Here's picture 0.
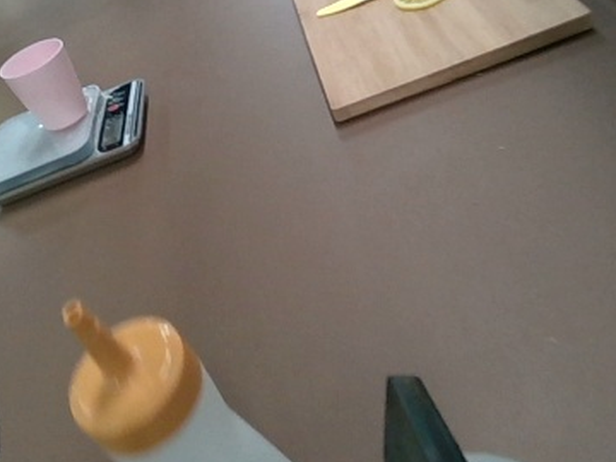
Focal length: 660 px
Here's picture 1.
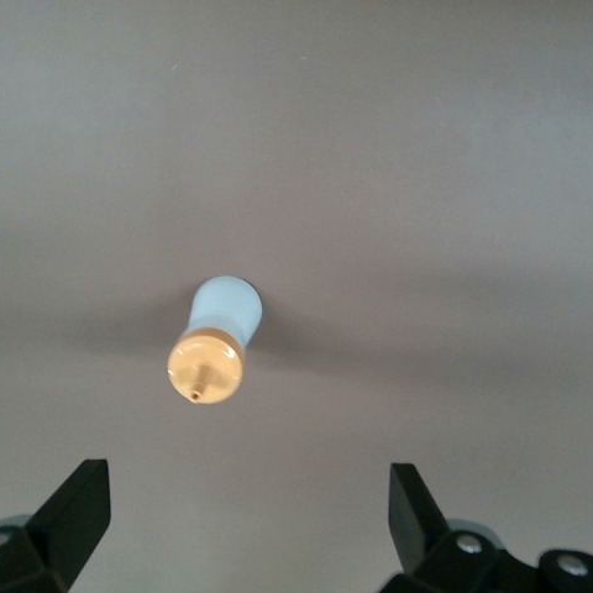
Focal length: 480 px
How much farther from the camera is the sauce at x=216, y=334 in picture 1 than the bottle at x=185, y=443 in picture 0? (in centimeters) 8.7
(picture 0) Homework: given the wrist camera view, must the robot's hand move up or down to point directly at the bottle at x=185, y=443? down
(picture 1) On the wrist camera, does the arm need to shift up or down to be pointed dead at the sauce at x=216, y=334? up
